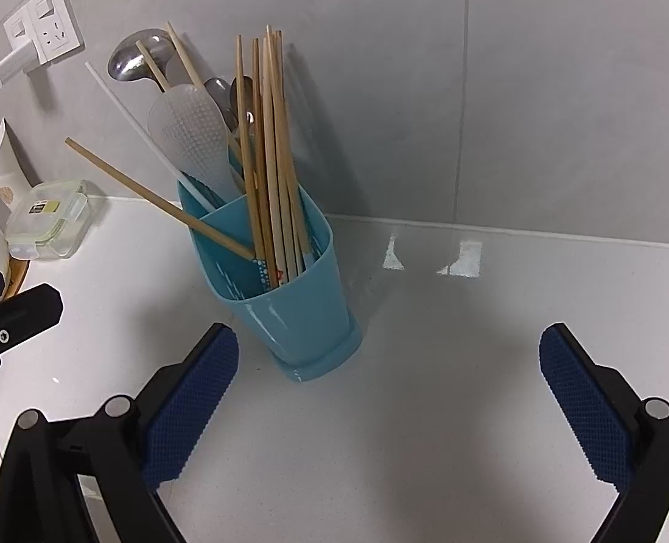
### Which is farther out, the surface at column 427, row 81 or the surface at column 76, row 213?
surface at column 76, row 213

### How far are the surface at column 417, row 56 and the surface at column 480, row 115 from each other (inches)?
2.7

### How far into the scene is the surface at column 417, row 56, counting from the camera (inches)?
9.2

### how far away is the surface at column 559, row 164 from the camera in this shot
Give it in inches.
10.6

### Estimate depth: the surface at column 480, row 115. Give it in inches.
10.1

### What's the 3D distance the surface at column 299, row 329 to the surface at column 76, row 213 (inches)?
16.1

### From this vantage point, how far off is the surface at column 304, row 95 (inches)?
11.3

